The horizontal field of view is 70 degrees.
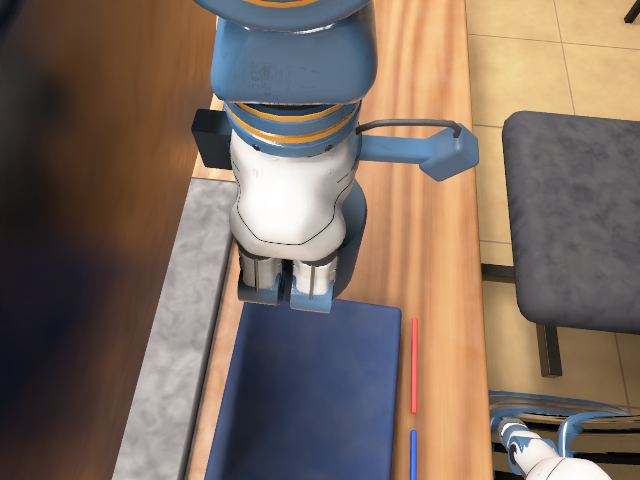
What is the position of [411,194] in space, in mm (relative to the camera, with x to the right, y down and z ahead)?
(151, -75, 759)

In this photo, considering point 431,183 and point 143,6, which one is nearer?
point 143,6

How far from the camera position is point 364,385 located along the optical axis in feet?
1.937

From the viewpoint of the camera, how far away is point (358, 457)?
1.817 ft

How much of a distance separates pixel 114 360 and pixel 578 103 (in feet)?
6.690

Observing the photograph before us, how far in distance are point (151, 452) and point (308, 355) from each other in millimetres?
224

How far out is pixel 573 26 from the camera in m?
2.043

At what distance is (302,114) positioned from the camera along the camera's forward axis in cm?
17.4

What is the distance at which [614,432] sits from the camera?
76.3 cm

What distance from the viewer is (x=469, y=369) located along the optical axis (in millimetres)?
637

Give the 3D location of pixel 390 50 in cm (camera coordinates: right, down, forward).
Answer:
(13.8, -37.1, 90.2)

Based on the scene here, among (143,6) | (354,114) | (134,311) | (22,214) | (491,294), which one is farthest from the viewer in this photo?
(491,294)

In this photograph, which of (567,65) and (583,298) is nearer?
(583,298)

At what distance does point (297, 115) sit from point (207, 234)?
549mm

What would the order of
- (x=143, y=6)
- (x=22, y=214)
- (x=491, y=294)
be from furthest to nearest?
(x=491, y=294) > (x=143, y=6) > (x=22, y=214)

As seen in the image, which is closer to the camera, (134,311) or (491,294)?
(134,311)

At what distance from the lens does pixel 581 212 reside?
3.346 ft

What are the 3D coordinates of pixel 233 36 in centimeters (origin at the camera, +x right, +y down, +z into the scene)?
(-2.6, -6.1, 13.7)

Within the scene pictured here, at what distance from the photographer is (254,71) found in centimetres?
14.7

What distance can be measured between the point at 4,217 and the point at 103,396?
0.195 m

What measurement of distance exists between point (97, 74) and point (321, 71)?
0.289ft

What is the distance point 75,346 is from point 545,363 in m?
1.360

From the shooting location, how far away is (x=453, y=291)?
68.6 cm
